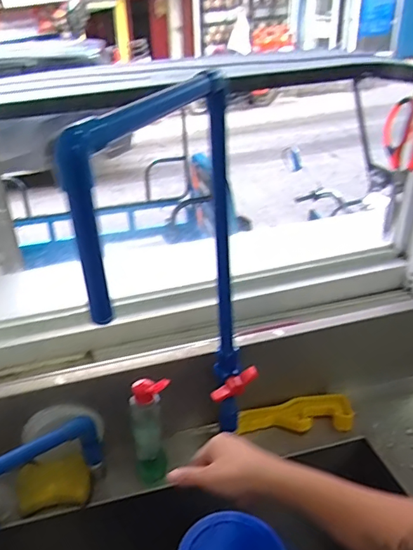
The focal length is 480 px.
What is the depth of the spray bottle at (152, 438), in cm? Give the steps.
Edges: (150, 379), (146, 485)
Physical size across the line of sight ~ 14.9 cm
Size in the image = sqrt((150 - 146)**2 + (485 - 379)**2) = 106 px
Distance = focal length * physical size / size in the image = 480 * 14.9 / 106 = 67.5 cm
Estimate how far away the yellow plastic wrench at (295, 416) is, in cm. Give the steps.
Edges: (238, 417), (354, 413)
Physical size across the line of sight ~ 18.1 cm
Size in the image = sqrt((354 - 238)**2 + (417 - 413)**2) = 116 px
Distance = focal length * physical size / size in the image = 480 * 18.1 / 116 = 74.9 cm
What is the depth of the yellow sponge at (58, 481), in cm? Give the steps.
Edges: (15, 491), (92, 476)
Physical size across the line of sight ~ 11.1 cm
Size in the image = sqrt((92 - 15)**2 + (491 - 476)**2) = 78 px
Distance = focal length * physical size / size in the image = 480 * 11.1 / 78 = 68.3 cm
